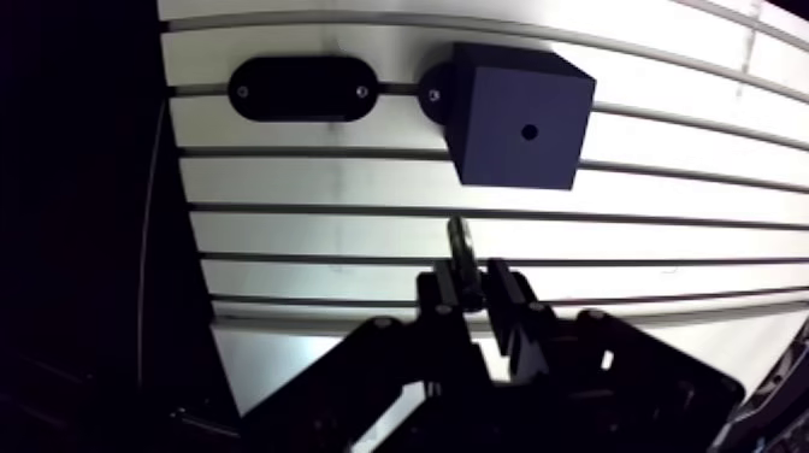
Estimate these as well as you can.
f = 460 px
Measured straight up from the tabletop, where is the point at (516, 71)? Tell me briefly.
Relative to the tabletop, the height of the point at (516, 71) is 7.0 cm.
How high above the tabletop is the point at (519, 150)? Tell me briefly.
Relative to the tabletop, the height of the point at (519, 150) is 7.0 cm.
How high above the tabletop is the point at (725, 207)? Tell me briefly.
Relative to the tabletop, the height of the point at (725, 207) is 0.0 cm.
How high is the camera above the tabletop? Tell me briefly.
The camera is 31.3 cm above the tabletop.
